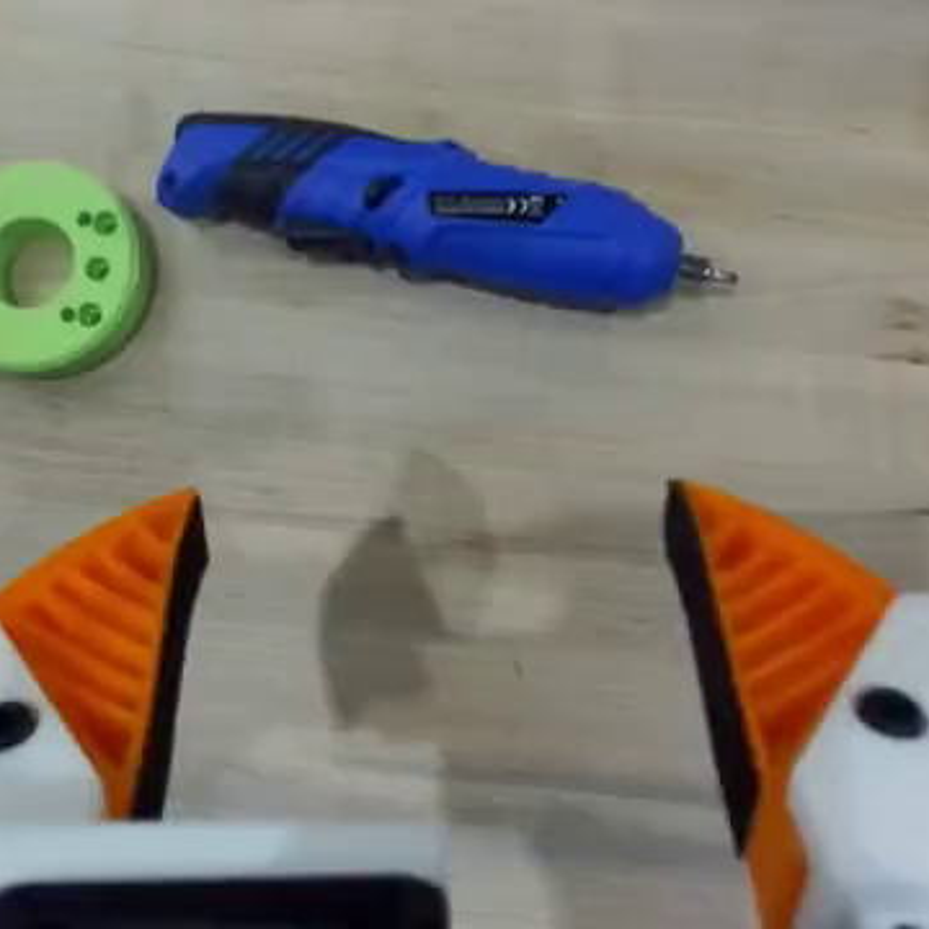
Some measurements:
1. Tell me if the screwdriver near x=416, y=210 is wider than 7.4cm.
Nope
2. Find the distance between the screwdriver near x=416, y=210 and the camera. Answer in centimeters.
Somewhere near 35.0cm.
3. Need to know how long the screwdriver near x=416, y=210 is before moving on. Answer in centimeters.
around 22.1cm
